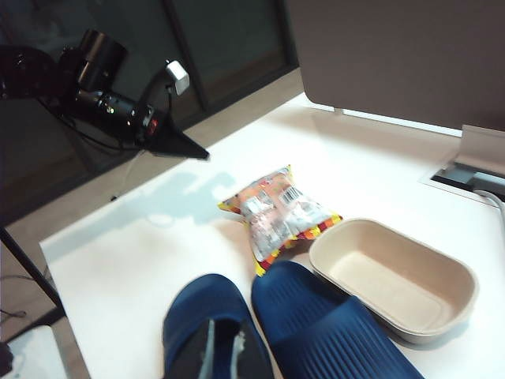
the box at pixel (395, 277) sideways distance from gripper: right by 18 centimetres
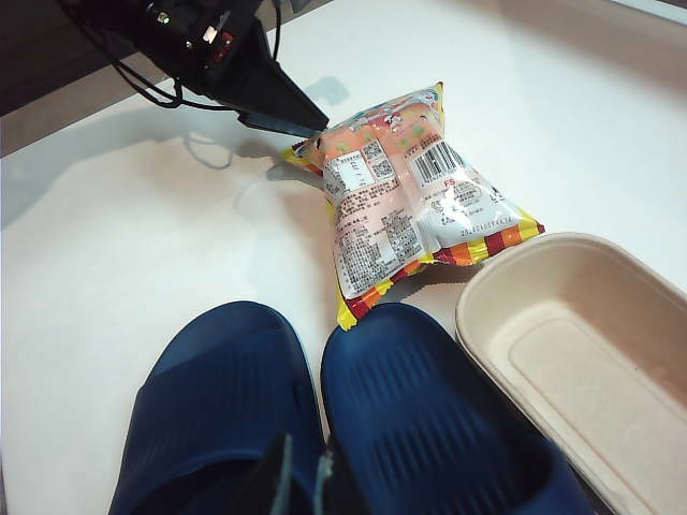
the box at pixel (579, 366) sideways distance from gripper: right by 14 centimetres
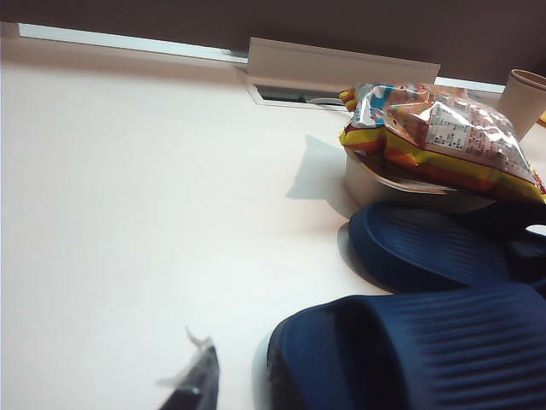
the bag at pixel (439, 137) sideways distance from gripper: right by 14 centimetres
